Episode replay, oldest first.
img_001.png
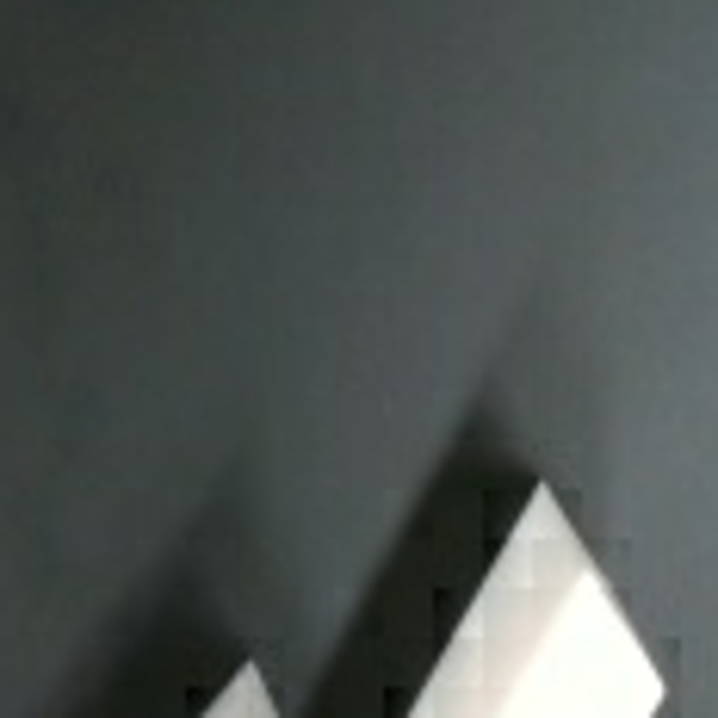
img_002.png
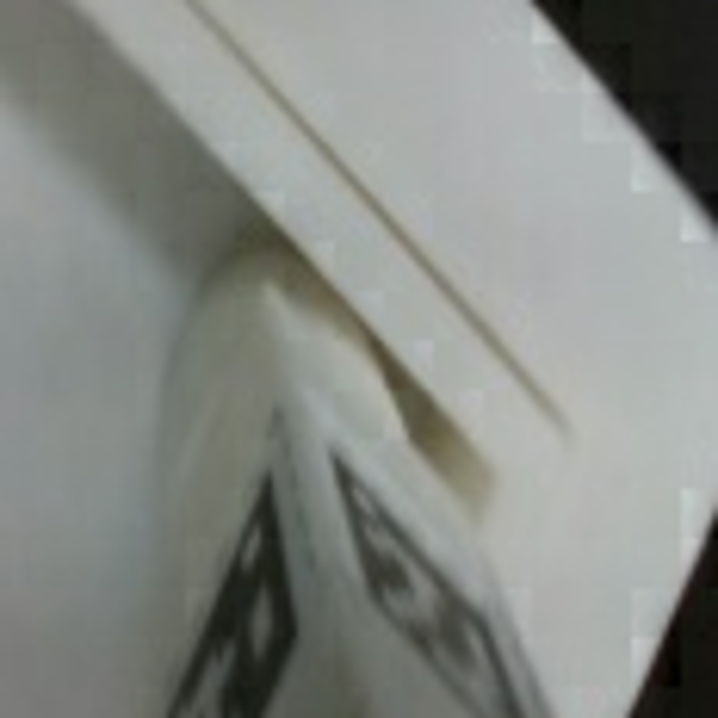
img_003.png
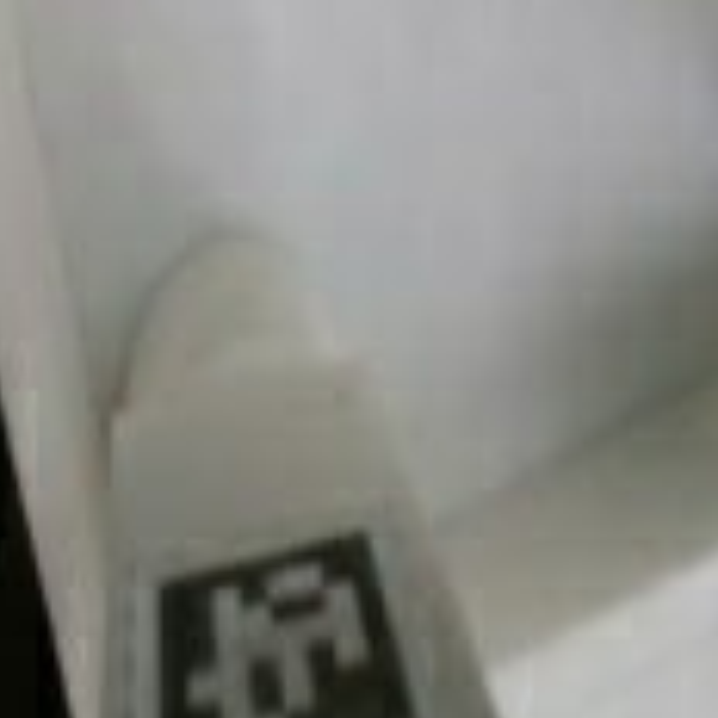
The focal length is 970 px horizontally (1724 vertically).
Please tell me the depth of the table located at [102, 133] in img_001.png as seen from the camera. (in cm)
The depth of the table located at [102, 133] in img_001.png is 20 cm.
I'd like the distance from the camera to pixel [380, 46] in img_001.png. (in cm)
Relative to the camera, pixel [380, 46] in img_001.png sits at a depth of 20 cm.
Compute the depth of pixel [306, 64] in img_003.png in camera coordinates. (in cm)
The photo places pixel [306, 64] in img_003.png at a depth of 14 cm.
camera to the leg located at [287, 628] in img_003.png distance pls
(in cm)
The photo places the leg located at [287, 628] in img_003.png at a depth of 9 cm.
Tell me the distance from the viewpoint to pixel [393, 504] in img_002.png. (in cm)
Pixel [393, 504] in img_002.png has a depth from the camera of 10 cm.
